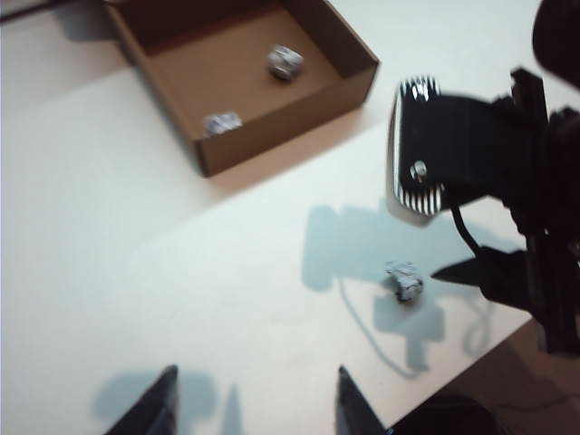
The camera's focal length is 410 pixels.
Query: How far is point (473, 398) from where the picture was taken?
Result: 99.4 centimeters
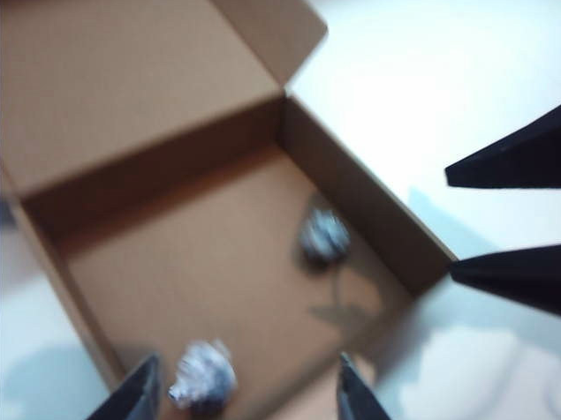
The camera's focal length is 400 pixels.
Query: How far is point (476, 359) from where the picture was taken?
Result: 29.0 centimeters
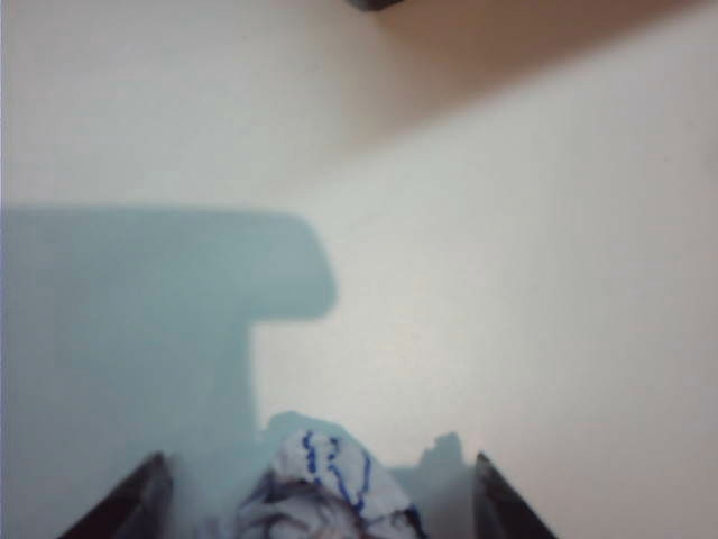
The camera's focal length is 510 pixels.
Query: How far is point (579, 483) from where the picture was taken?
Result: 11.8 centimeters
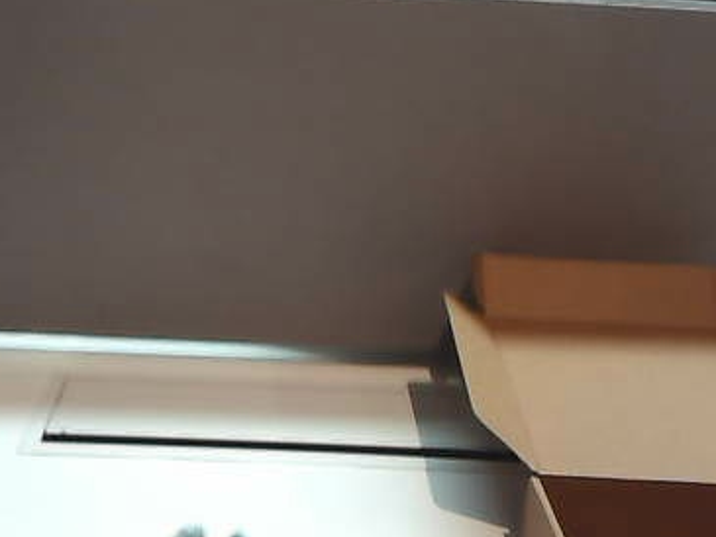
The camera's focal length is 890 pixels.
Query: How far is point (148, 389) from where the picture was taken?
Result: 75.7 centimeters
